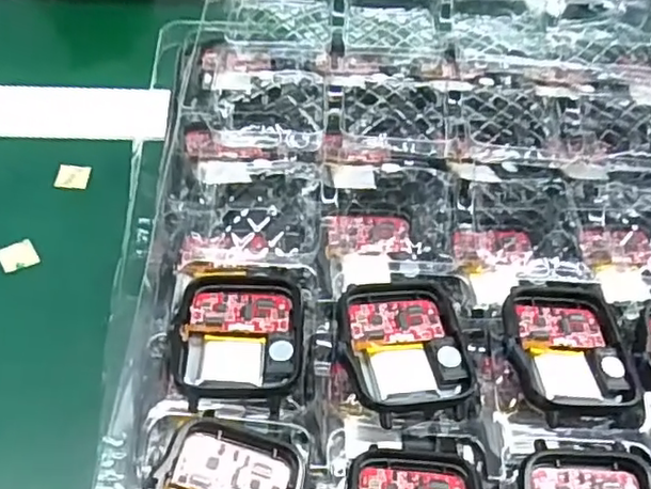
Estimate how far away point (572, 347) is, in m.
0.197
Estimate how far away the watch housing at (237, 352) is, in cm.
19.7
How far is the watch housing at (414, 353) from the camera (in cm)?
19.8
